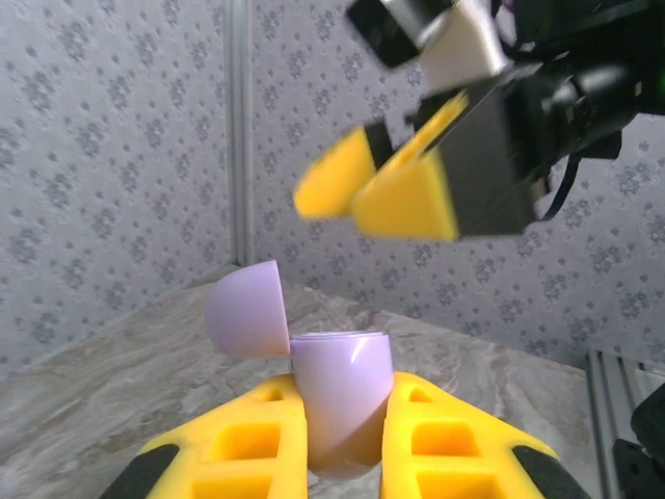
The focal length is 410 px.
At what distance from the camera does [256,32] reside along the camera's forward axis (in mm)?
784

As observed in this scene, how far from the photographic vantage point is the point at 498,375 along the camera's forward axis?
61.2 centimetres

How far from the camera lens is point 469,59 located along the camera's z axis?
19.6 centimetres

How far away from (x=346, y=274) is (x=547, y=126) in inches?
28.01

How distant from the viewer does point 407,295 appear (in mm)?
818

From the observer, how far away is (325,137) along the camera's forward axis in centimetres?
79.0

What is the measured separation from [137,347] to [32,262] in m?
0.186

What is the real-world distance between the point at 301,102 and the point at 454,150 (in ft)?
2.291

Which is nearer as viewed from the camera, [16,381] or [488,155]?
[488,155]

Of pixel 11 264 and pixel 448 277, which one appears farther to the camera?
pixel 448 277

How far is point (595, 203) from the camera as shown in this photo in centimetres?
62.2

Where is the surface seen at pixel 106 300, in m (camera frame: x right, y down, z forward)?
(-0.386, 0.085, 0.675)

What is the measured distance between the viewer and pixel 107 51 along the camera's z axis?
1.939 ft

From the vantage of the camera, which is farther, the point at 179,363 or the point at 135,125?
the point at 135,125

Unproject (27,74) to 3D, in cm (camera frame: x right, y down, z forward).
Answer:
(-39.0, -22.1, 50.7)

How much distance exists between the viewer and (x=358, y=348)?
0.254ft

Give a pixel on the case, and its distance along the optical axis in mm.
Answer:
[341,391], 76 mm

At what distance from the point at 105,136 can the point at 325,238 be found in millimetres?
437
